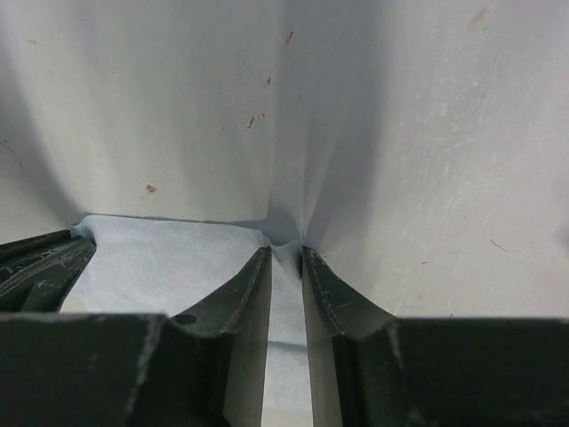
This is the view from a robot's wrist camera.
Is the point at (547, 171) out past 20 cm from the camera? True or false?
False
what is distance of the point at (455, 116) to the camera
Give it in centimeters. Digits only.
11.1
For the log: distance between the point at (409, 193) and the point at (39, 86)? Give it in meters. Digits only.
0.150
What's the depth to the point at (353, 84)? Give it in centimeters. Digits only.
11.3
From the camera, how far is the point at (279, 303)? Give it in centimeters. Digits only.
16.9
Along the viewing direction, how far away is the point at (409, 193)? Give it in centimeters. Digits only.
12.7
